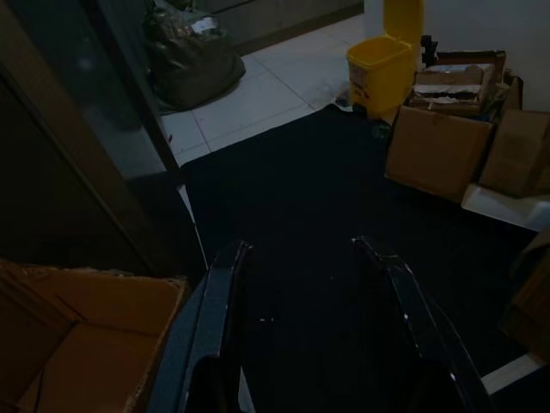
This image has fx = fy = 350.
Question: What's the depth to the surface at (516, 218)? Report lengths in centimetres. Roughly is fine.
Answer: Approximately 91 cm

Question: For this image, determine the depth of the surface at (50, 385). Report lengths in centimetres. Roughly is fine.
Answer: Approximately 54 cm

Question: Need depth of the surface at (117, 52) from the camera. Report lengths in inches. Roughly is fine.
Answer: Approximately 40 in

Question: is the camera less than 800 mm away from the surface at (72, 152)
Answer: Yes

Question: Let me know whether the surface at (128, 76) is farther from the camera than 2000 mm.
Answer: No

